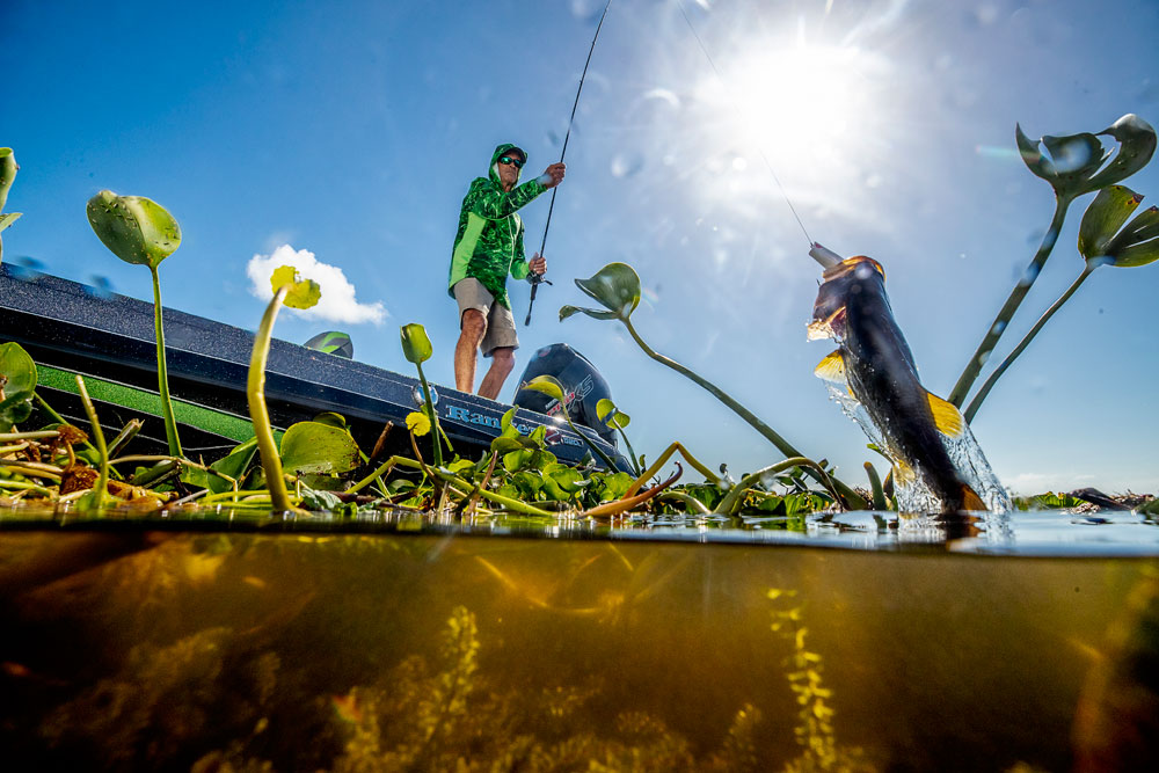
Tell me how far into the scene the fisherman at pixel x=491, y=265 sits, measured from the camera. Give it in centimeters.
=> 337.7 cm.
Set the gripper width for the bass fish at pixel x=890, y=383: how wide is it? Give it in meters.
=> 0.131 m.
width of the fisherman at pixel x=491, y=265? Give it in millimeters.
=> 520 mm.
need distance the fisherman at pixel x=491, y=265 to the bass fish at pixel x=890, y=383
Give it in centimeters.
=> 271.6 cm.
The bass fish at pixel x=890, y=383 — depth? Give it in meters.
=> 0.941 m.
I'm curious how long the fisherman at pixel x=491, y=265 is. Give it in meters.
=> 1.416 m.
